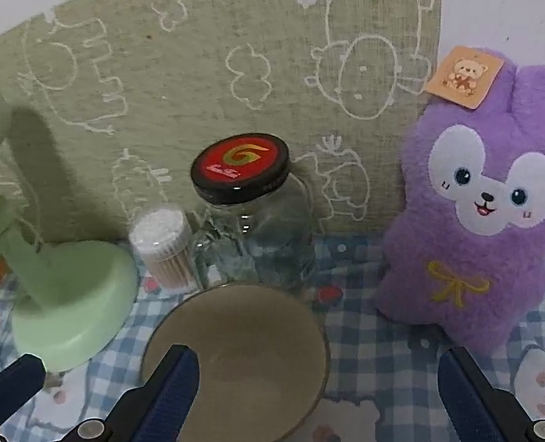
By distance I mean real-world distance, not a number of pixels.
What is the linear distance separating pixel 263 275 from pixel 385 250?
0.10m

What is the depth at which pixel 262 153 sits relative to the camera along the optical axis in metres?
0.27

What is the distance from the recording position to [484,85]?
0.21m

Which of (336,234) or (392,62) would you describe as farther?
(336,234)

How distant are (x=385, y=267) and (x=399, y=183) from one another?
8.0cm

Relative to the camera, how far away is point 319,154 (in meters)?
0.33

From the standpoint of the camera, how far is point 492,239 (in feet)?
0.71

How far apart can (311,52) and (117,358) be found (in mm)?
311

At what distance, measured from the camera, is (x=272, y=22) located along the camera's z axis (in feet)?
0.84

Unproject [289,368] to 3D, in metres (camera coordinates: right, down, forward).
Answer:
(0.010, 0.100, 0.246)

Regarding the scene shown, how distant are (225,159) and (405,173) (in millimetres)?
130

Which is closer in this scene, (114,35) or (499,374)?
(499,374)

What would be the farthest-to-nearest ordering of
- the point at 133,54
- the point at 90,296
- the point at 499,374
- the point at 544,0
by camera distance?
the point at 90,296
the point at 133,54
the point at 499,374
the point at 544,0

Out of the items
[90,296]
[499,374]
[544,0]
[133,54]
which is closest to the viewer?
[544,0]

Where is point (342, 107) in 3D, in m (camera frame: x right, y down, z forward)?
(0.054, -0.092, 0.294)

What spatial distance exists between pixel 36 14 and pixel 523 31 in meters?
0.41

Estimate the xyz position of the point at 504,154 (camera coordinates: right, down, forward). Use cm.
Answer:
(14.5, -4.5, 20.8)

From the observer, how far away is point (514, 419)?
0.219 ft

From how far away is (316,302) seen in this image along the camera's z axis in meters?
0.33

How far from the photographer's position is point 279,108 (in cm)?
30.4

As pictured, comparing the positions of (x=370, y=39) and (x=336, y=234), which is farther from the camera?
(x=336, y=234)

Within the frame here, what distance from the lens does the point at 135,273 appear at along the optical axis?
0.40 m

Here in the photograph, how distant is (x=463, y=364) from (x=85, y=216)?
448mm
